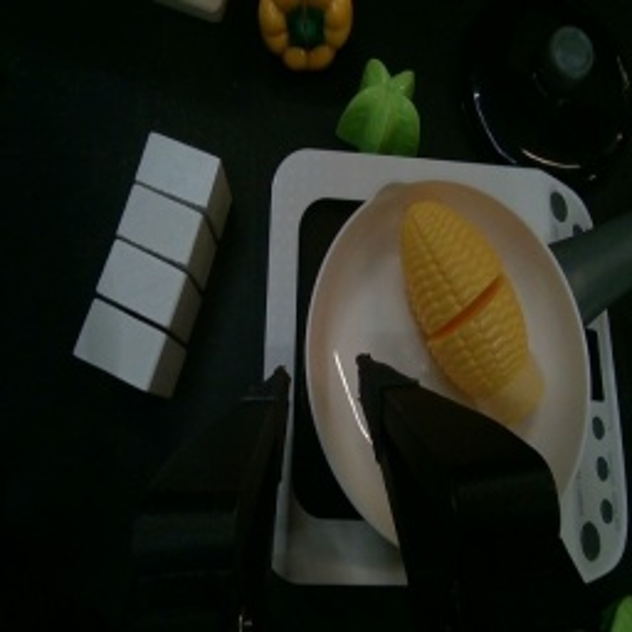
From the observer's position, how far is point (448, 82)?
23.8 centimetres

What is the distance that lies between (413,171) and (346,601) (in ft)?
0.529

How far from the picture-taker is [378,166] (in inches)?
7.58

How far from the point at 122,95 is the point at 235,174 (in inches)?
2.95

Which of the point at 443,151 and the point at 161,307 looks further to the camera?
the point at 443,151

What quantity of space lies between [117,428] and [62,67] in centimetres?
15.9

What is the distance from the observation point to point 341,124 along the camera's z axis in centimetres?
22.0

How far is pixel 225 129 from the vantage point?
22.1cm

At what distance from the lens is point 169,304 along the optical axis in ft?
0.561

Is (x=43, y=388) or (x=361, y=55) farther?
(x=361, y=55)

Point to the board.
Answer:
(581, 472)

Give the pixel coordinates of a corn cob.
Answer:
[477,304]

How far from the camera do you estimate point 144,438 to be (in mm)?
191

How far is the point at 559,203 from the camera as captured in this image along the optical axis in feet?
0.654

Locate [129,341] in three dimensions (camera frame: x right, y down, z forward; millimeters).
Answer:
(-81, 7, 167)

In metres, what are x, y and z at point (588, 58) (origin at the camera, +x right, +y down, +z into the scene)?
(0.153, -0.111, 0.217)

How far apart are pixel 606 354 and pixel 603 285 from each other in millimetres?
43

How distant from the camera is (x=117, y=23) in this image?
8.94 inches
